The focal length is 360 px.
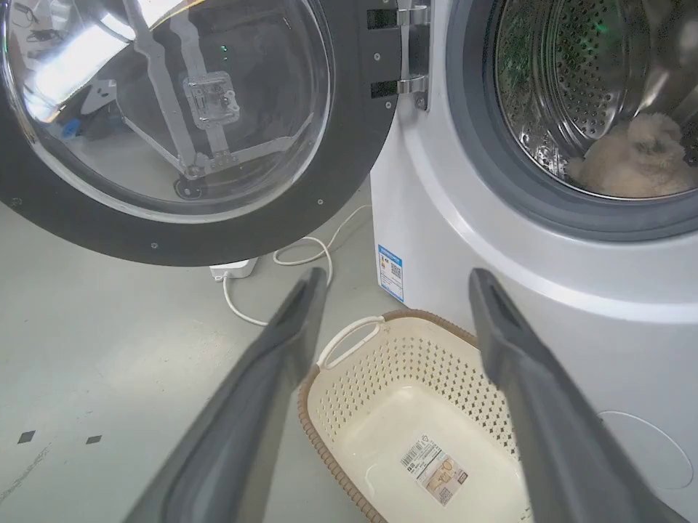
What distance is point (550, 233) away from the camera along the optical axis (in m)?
0.39

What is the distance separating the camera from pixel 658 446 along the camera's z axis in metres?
0.36

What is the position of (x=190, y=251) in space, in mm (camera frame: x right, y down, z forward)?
(-201, -13, 475)

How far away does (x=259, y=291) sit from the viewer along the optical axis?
2.770 feet

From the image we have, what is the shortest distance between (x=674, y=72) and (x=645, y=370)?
490 millimetres

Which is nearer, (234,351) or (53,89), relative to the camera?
(53,89)

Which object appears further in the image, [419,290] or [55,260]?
[55,260]

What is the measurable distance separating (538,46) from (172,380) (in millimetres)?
916

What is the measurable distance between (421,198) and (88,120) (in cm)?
39.5

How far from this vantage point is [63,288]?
0.93 m

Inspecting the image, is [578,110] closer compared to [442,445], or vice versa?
[442,445]

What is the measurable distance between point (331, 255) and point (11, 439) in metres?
0.68

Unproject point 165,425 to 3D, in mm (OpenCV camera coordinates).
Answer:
(-300, 269, 608)

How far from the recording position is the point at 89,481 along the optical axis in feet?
1.79

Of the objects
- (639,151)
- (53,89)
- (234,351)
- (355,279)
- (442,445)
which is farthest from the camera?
(355,279)

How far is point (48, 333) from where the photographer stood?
2.658 feet

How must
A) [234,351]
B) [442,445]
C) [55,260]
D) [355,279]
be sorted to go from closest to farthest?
[442,445] → [234,351] → [355,279] → [55,260]

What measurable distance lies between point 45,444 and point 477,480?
67.8 cm

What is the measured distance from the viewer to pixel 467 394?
1.710 feet

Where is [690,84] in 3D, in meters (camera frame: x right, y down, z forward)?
(0.532, -0.279, 0.480)

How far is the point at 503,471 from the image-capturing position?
47.2 centimetres

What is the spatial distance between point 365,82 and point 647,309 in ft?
1.29

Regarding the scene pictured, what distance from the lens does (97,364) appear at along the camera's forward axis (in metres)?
0.72
